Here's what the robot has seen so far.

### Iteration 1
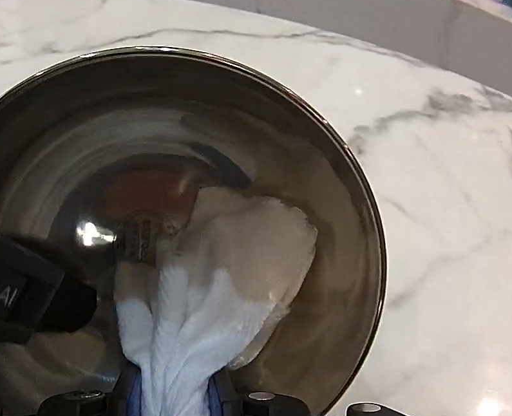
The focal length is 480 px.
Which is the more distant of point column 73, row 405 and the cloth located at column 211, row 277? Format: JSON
{"result": "cloth located at column 211, row 277"}
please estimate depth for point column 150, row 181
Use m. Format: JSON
{"result_m": 0.126}
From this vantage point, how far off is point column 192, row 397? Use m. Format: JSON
{"result_m": 0.115}
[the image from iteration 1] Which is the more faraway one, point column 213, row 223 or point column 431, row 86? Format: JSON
{"result": "point column 431, row 86"}
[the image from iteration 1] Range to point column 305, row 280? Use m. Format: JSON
{"result_m": 0.134}

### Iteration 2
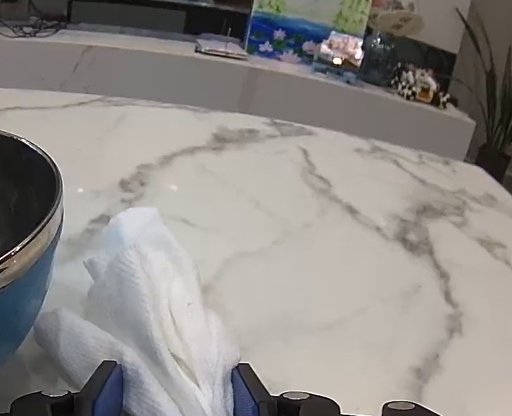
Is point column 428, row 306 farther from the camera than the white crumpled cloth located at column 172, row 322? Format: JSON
{"result": true}

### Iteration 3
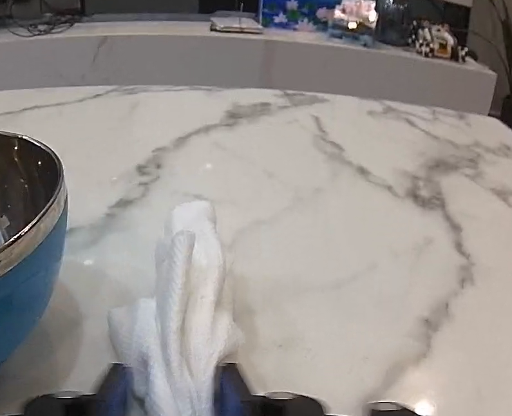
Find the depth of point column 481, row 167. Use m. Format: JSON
{"result_m": 0.402}
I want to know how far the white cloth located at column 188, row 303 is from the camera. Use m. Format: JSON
{"result_m": 0.148}
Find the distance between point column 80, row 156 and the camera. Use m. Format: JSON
{"result_m": 0.339}
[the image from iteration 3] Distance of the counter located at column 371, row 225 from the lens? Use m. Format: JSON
{"result_m": 0.290}
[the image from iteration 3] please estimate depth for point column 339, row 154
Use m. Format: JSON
{"result_m": 0.382}
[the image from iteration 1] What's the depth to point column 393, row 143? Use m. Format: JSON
{"result_m": 0.328}
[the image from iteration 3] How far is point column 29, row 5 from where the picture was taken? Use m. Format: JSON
{"result_m": 1.459}
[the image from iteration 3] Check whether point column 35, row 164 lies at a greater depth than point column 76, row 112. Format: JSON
{"result": false}
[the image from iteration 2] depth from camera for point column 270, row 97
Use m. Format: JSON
{"result_m": 1.412}
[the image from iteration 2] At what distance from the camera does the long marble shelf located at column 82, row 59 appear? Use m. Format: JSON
{"result_m": 1.303}
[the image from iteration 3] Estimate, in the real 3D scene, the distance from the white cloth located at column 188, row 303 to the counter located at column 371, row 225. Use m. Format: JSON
{"result_m": 0.170}
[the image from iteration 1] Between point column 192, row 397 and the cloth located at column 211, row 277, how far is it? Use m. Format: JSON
{"result_m": 0.034}
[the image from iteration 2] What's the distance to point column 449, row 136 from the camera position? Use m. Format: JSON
{"result_m": 1.500}
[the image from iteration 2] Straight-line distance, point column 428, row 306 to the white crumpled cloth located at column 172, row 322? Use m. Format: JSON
{"result_m": 0.175}
